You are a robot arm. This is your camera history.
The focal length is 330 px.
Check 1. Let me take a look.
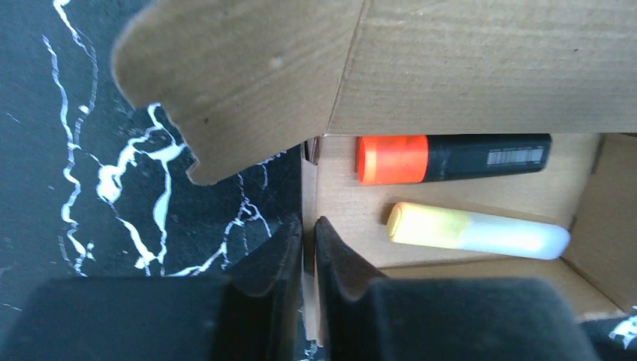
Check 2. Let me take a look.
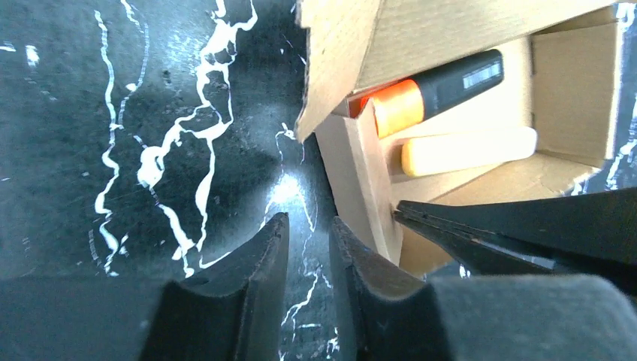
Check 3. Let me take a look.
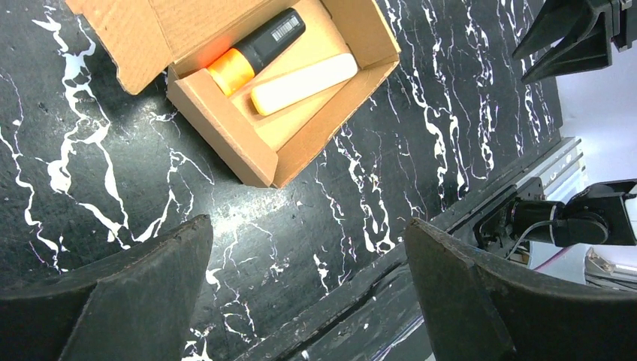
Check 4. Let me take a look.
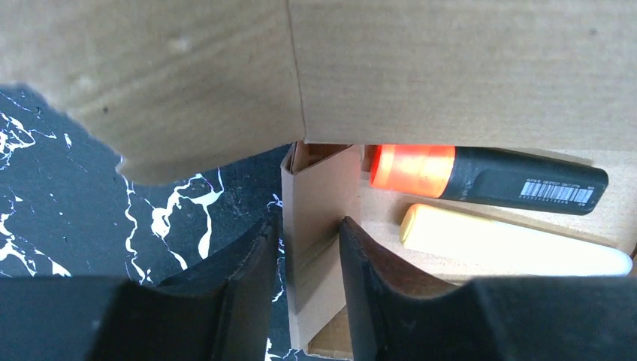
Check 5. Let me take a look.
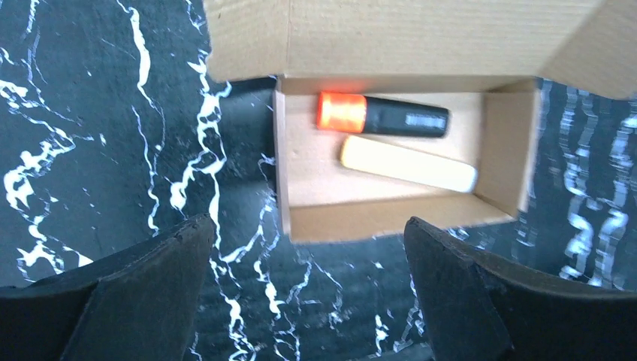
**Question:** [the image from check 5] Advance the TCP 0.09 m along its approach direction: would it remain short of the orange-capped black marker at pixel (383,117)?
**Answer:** yes

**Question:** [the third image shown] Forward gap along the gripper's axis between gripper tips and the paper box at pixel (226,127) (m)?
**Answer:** 0.081 m

